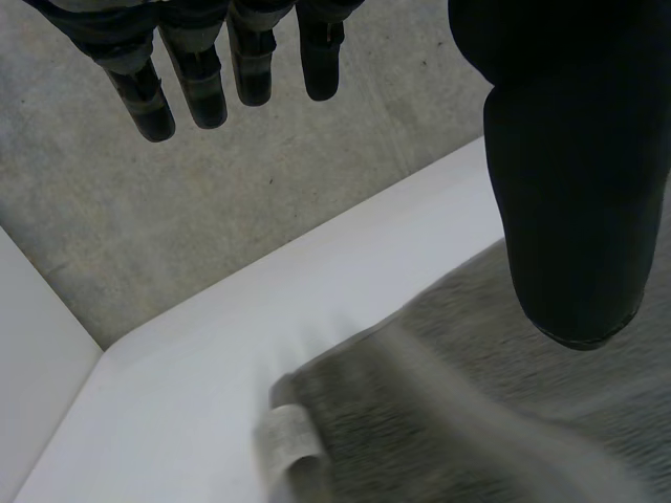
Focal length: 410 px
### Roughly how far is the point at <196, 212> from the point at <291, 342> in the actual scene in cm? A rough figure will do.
33 cm.

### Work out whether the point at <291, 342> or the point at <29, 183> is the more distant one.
The point at <29, 183>.

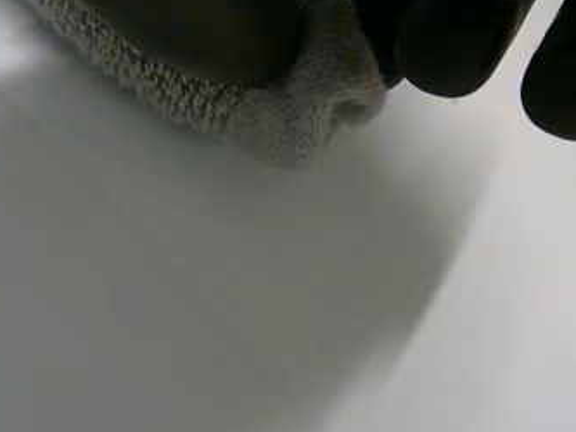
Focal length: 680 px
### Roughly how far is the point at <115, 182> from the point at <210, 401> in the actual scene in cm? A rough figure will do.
4 cm.

